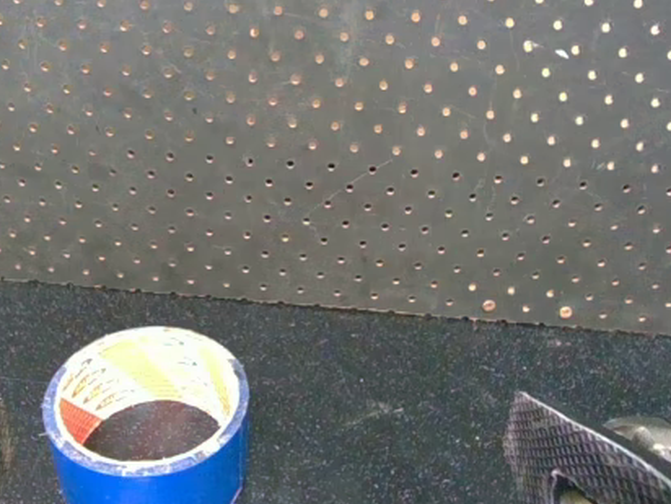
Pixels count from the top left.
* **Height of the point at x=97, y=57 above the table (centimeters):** 16.1
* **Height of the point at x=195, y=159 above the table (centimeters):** 10.2
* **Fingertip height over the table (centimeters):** 15.7
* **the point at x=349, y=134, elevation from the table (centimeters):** 12.4
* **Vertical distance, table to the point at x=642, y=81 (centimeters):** 16.5
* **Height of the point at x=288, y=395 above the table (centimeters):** 0.0
